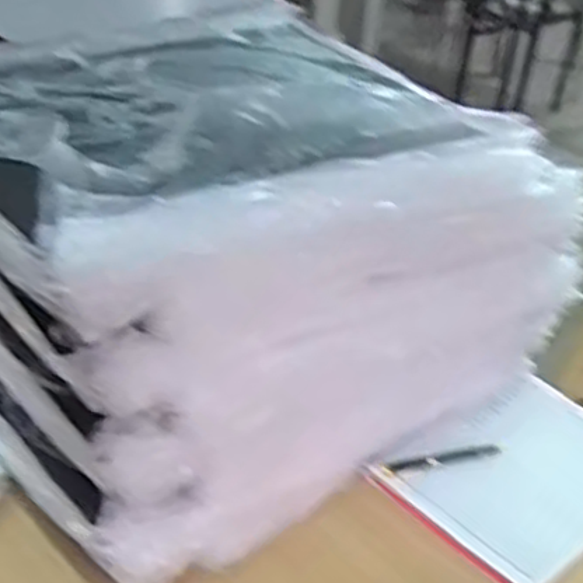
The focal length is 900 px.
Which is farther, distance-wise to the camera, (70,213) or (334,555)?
(334,555)

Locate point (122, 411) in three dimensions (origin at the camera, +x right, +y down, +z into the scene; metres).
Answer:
(-0.135, 0.096, 0.718)

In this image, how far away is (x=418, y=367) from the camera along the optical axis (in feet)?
2.976

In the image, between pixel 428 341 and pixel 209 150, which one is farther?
pixel 428 341

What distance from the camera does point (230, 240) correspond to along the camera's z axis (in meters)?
0.703

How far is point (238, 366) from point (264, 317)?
0.047 metres

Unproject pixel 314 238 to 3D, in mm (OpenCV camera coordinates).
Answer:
(19, -44, 759)

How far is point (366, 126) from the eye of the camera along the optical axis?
0.864 metres

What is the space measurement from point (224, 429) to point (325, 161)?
24.9 centimetres

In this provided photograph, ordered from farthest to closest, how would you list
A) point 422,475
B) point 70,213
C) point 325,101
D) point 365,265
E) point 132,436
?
point 422,475 → point 325,101 → point 365,265 → point 132,436 → point 70,213

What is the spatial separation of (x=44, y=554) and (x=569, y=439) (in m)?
0.611

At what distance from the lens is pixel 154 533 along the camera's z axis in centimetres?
77.8

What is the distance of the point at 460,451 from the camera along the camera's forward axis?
102.4 centimetres

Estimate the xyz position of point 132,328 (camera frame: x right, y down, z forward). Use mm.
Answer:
(-121, 28, 684)

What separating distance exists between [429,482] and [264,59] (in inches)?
20.62

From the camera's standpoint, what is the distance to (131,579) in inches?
30.09

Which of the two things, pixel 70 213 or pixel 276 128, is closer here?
pixel 70 213

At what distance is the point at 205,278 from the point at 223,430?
150 mm

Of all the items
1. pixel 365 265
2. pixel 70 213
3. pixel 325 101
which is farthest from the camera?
pixel 325 101

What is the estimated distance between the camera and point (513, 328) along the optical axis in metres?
1.022

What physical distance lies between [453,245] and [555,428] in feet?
1.091

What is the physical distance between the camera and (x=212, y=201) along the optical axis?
0.703 m

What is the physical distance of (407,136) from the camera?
2.831 feet
